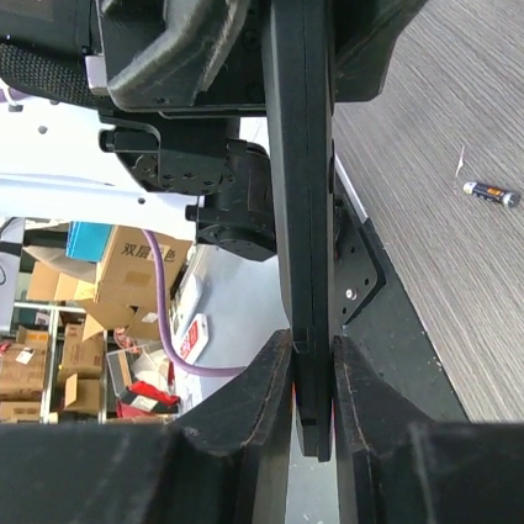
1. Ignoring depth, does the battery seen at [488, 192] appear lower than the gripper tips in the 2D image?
no
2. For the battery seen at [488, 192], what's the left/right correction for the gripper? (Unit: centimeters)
11.2 right
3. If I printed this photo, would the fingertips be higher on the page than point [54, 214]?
no
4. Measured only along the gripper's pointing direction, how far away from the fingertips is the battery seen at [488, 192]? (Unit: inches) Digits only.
6.6
